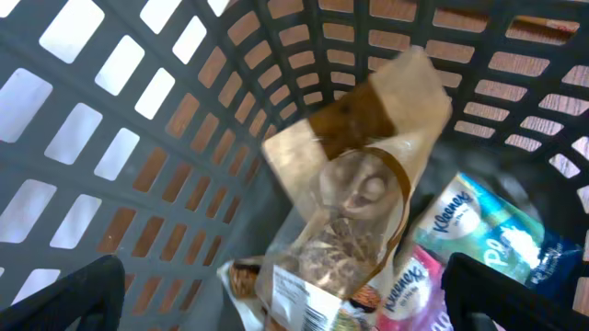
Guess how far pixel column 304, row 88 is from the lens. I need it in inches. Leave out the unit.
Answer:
9.9
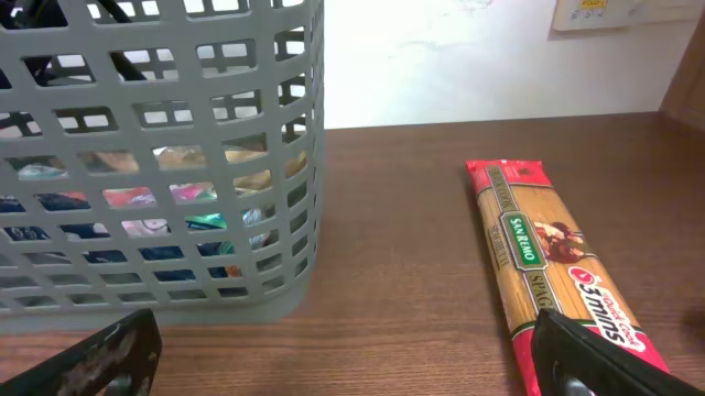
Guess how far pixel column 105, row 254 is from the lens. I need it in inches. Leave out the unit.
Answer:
9.1
